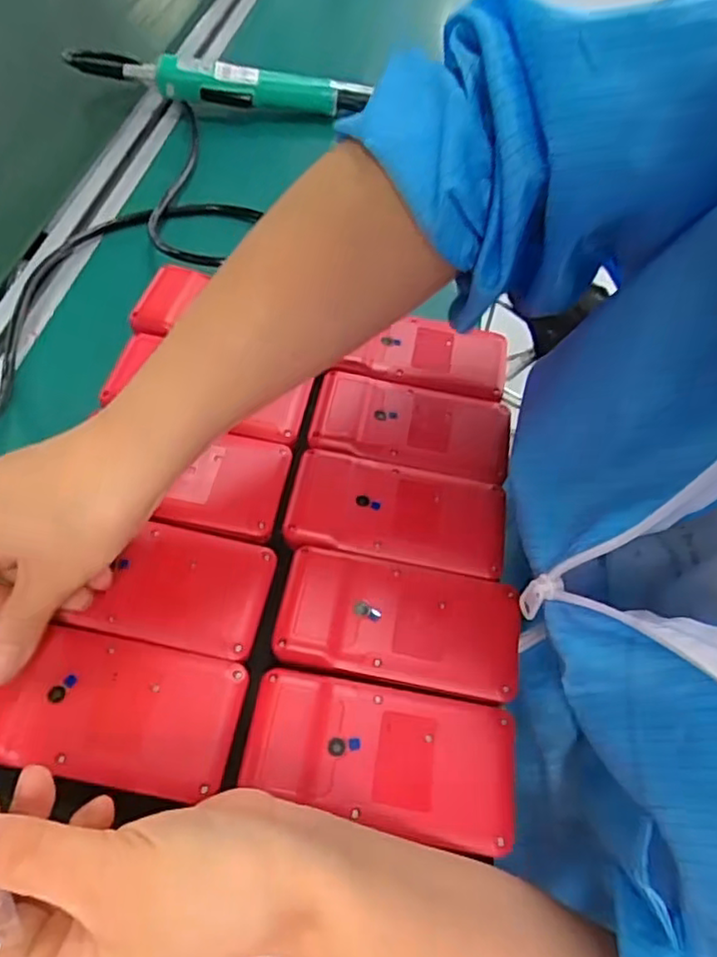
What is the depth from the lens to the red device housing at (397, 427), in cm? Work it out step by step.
Edges: (315, 408), (508, 448)
True size across the view ~ 11.9 cm
Apparent size = sqrt((508 - 315)**2 + (448 - 408)**2) = 197 px
Focal length ~ 660 px
Distance = focal length * true size / apparent size = 660 * 11.9 / 197 = 39.9 cm
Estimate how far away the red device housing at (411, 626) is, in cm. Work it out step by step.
Edges: (282, 601), (517, 648)
True size across the view ~ 12.0 cm
Apparent size = sqrt((517 - 282)**2 + (648 - 601)**2) = 240 px
Distance = focal length * true size / apparent size = 660 * 12.0 / 240 = 33.0 cm
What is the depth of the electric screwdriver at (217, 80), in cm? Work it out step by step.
Edges: (64, 62), (364, 107)
True size across the view ~ 28.5 cm
Apparent size = sqrt((364 - 64)**2 + (107 - 62)**2) = 303 px
Distance = focal length * true size / apparent size = 660 * 28.5 / 303 = 62.1 cm
